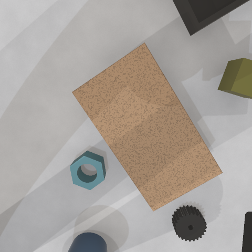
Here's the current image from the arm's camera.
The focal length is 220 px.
Query: Can you measure the spot at (41, 112) to the box at pixel (147, 128) (cm)?
Result: 13.8 cm
Query: Could you check if the spot at (98, 46) is closer to the camera than 10 cm? True or false?
Result: false
Query: What is the Euclidean distance between the nut at pixel (85, 178) and the spot at (131, 34) (cm)?
Result: 18.0 cm
Query: Distance of the gear at pixel (189, 223) relative to the block at pixel (246, 78) (cm)?
Result: 18.2 cm
Query: I'd like the distance from the camera to the spot at (149, 136). In cm, please.
Result: 21.0 cm
Query: From the camera, how far is the box at pixel (147, 128) (cm)?
Result: 20.8 cm
Query: Estimate, in the real 3D scene, the distance from the spot at (98, 46) to the spot at (149, 136). In cm, please.
Result: 12.2 cm
